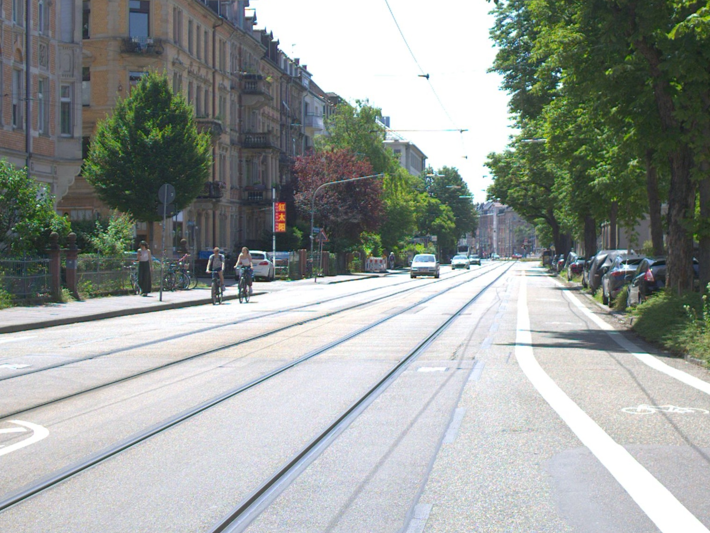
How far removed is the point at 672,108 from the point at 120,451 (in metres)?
23.4

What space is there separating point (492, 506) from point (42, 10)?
54.2 meters

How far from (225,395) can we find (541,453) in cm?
540

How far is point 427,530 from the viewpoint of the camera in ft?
28.2

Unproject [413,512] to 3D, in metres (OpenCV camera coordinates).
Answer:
(0.33, 1.39, 9.18)

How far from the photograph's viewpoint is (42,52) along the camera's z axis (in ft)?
200

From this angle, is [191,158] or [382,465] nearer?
[382,465]

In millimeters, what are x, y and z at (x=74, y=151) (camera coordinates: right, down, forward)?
(-11271, -4597, 64744)

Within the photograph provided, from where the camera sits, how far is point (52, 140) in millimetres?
61859

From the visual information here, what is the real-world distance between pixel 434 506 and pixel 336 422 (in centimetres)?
454

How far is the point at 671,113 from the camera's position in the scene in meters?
33.4

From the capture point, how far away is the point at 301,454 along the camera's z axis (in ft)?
38.7

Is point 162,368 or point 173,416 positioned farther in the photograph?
point 162,368

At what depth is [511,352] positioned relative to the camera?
2269 cm

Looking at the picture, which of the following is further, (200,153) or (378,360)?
(200,153)

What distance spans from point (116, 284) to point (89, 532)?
40.8 metres

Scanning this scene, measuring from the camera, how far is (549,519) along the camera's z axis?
354 inches

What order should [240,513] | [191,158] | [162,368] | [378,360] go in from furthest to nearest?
[191,158]
[378,360]
[162,368]
[240,513]

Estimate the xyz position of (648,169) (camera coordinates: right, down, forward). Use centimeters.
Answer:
(944, -310, 5205)

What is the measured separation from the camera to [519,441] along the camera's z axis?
12.5 m

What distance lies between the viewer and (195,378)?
18.4 meters

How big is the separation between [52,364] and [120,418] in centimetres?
673

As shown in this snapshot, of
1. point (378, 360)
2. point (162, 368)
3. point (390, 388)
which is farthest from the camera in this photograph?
point (378, 360)
